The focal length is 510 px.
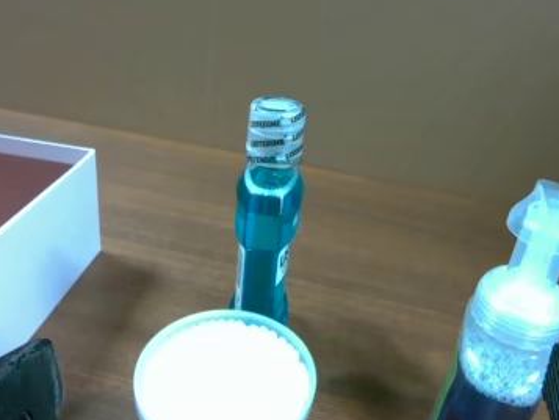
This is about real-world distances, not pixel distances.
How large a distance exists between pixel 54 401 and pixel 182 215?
41.0 centimetres

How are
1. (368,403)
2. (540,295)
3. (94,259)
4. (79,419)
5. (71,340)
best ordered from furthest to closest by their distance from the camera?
1. (94,259)
2. (71,340)
3. (368,403)
4. (79,419)
5. (540,295)

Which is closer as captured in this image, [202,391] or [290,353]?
[202,391]

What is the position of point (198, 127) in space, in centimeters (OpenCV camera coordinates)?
(-10.2, -10.5, 64.9)

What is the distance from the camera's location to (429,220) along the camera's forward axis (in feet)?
1.808

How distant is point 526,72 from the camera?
1.747 ft

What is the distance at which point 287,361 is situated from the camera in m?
0.244

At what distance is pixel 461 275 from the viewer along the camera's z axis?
462 mm

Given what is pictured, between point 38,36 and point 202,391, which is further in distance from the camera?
point 38,36

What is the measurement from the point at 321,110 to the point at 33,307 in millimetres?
380

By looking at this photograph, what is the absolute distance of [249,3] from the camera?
0.560 m

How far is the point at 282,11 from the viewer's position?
21.94 inches

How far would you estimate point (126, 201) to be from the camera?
1.693ft

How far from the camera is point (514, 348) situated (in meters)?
0.214

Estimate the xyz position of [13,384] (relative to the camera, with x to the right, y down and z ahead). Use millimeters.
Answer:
(-41, 27, 84)

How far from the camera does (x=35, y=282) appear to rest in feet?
1.117

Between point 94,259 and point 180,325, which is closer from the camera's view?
point 180,325

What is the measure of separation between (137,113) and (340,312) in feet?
1.311

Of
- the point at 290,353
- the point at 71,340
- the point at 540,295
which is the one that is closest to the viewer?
the point at 540,295

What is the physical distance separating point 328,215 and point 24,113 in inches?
17.13

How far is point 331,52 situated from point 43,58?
0.364 meters

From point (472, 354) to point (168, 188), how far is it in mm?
390

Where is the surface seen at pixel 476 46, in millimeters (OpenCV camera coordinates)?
(216, -179, 531)
